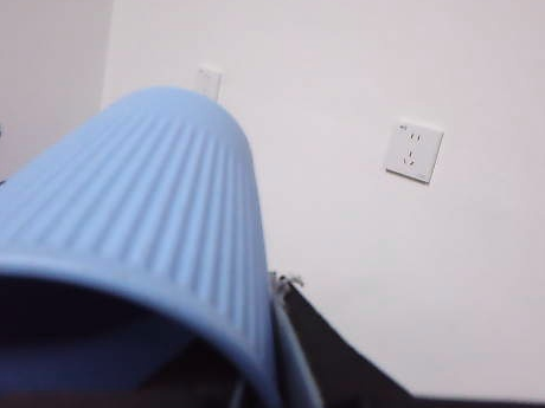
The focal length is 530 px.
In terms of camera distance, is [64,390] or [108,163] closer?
[108,163]

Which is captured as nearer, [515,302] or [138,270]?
[138,270]

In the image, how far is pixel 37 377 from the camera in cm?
13.7

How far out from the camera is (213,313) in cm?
8.3

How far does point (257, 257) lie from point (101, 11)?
1286 millimetres

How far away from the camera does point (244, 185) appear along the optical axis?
0.442 feet

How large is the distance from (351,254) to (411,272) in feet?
0.38

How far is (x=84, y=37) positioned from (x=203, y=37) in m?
0.34

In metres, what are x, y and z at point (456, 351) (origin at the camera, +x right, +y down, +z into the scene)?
(0.294, 0.236, 0.861)

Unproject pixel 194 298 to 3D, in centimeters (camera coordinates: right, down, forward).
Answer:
(-1.2, 1.5, 8.2)

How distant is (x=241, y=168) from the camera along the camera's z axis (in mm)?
142

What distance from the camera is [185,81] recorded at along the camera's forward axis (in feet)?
3.74

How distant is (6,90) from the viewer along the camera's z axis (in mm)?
1210

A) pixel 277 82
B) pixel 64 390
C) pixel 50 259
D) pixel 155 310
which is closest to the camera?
pixel 50 259

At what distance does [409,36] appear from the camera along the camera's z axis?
0.84 metres

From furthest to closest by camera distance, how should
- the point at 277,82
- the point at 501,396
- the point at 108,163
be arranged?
the point at 277,82, the point at 501,396, the point at 108,163

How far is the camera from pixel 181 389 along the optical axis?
3.20 inches

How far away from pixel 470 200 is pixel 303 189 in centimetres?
30.9

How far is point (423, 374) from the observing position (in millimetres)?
902

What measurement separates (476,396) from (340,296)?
0.27 meters

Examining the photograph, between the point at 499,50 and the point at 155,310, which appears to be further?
the point at 499,50

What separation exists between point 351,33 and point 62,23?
698 mm

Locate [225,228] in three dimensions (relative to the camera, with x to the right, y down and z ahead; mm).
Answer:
(-9, 5, 107)
